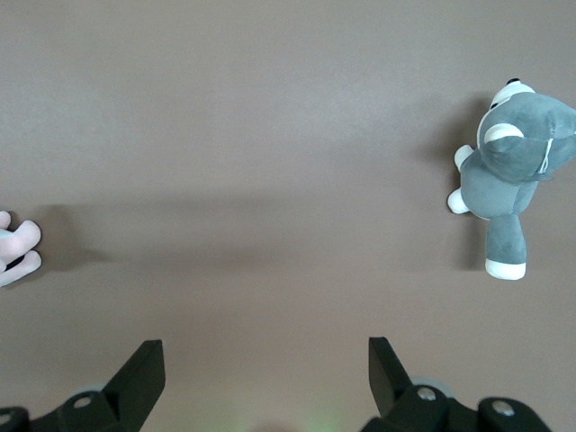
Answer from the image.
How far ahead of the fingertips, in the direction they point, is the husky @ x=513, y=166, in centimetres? 28.8
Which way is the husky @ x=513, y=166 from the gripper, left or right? right
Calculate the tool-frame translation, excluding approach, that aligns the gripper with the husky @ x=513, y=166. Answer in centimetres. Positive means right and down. [29.9, -9.3]
